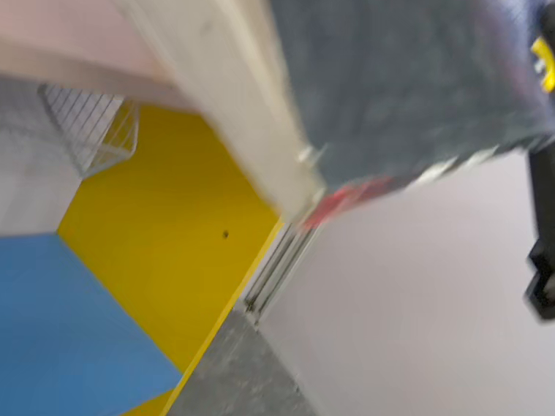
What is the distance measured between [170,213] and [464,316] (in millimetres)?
423

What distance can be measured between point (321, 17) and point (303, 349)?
0.803 metres

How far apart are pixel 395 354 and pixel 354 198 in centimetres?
70.1

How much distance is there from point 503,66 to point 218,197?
0.358m

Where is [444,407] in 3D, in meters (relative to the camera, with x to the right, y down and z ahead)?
(0.241, 0.269, 0.681)

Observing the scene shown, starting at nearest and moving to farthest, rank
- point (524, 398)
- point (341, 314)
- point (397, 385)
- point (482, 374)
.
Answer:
point (524, 398) → point (482, 374) → point (397, 385) → point (341, 314)

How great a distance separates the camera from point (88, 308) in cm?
52.0

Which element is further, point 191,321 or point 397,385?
point 397,385

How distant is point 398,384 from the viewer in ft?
2.414

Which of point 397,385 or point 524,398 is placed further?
point 397,385

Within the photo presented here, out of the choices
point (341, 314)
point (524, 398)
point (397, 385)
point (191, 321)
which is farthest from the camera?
point (341, 314)

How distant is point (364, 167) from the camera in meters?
0.094

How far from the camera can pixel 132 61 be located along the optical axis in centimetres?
25.7

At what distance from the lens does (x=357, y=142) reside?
95 mm

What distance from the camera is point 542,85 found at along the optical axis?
143mm

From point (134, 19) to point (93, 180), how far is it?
0.454m

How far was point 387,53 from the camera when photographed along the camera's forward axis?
108mm

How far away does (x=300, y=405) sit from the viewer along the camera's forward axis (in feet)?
2.509

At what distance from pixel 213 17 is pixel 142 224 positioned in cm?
43.7

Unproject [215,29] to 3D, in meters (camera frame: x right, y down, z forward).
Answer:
(-0.011, -0.032, 0.100)

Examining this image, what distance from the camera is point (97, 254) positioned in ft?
1.821

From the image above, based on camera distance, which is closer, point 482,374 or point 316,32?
point 316,32

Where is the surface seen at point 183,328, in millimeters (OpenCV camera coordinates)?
(-77, 103, 500)
